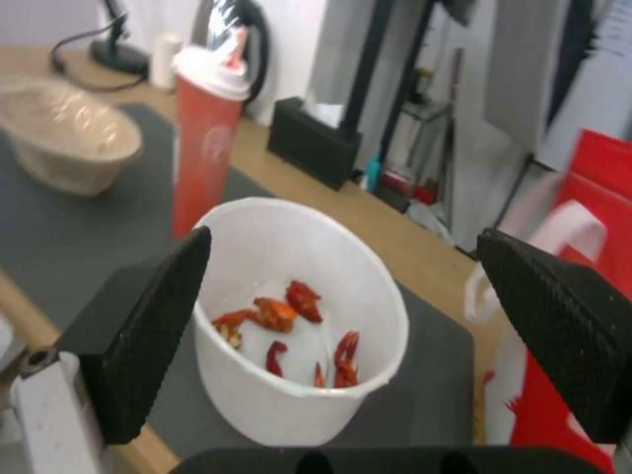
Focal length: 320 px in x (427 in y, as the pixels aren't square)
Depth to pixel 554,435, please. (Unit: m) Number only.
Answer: 0.243
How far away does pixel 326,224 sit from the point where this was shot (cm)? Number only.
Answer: 43.5
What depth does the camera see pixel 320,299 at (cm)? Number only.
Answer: 44.0
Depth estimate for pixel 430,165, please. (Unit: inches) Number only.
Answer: 119.3
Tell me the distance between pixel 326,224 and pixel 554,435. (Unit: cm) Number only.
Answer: 28.6
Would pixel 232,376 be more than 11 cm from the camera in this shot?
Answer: yes
